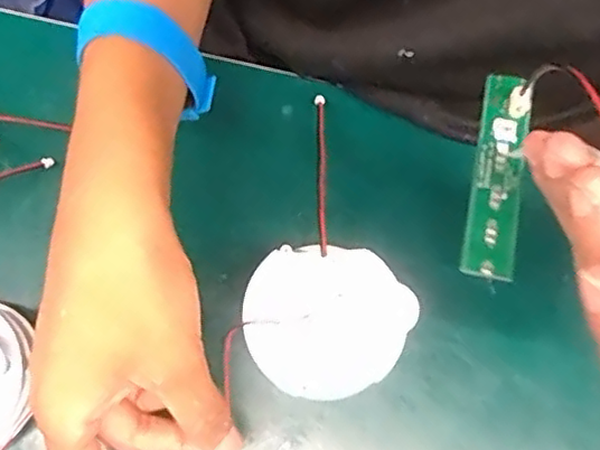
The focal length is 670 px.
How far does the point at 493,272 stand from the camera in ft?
0.806

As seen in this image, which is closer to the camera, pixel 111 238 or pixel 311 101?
pixel 111 238

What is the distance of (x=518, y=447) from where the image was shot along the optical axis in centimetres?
32.9

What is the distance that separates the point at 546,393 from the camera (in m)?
0.336

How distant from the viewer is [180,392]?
25.2 cm

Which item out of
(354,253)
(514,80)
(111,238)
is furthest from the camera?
(354,253)

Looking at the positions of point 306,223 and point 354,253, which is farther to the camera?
point 306,223

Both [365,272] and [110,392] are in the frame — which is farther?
[365,272]

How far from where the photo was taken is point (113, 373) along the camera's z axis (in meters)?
0.242

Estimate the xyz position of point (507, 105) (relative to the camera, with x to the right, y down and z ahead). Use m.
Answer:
(0.081, -0.047, 0.267)

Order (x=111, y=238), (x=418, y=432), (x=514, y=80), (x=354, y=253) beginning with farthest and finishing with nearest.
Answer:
(x=418, y=432) > (x=354, y=253) > (x=514, y=80) > (x=111, y=238)

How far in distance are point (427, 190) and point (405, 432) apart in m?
0.120

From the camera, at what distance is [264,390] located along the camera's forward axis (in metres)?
0.329

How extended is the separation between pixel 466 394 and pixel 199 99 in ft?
0.623

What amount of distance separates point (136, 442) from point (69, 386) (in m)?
0.061

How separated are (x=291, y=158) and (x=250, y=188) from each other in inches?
1.08

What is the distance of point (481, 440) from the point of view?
12.95 inches

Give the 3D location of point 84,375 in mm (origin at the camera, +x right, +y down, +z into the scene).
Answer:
(-78, 54, 237)

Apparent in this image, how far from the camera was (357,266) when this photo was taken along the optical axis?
11.61 inches

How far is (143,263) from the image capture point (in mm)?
233

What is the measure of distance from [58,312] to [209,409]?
72 millimetres

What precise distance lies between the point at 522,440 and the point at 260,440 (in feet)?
0.404

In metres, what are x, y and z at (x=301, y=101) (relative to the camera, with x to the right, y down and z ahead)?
(0.001, -0.067, 0.360)
